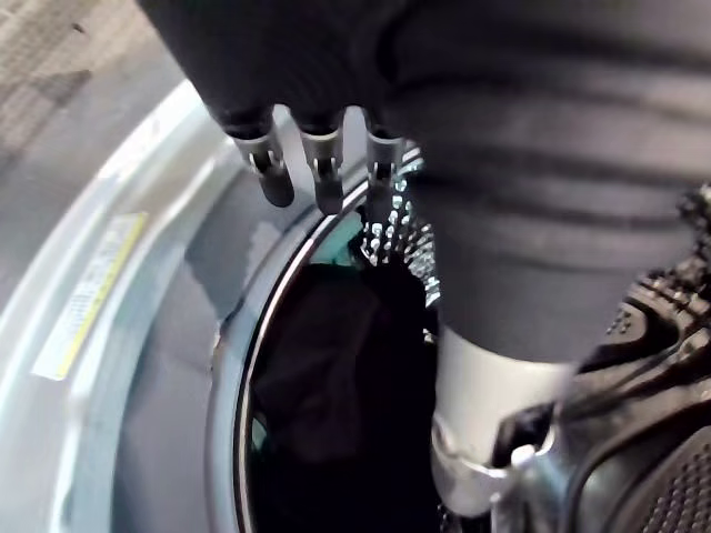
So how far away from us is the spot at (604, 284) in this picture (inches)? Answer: Approx. 3 inches
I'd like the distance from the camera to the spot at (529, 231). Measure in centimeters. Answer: Approx. 8 centimeters
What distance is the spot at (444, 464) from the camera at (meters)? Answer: Approx. 0.11 meters
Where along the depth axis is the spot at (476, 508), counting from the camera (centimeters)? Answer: Approx. 13 centimeters
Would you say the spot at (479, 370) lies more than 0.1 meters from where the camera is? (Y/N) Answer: N
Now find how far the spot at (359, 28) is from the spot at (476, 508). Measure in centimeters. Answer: Approx. 16 centimeters
